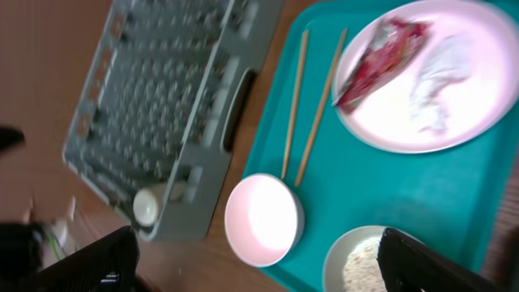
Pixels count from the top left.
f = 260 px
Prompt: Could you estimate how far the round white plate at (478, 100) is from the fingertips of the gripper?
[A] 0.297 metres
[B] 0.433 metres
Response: A

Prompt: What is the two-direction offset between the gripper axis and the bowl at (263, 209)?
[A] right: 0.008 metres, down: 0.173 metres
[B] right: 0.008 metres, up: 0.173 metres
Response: A

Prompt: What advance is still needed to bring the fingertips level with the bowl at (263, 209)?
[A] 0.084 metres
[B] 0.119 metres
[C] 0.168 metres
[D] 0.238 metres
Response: D

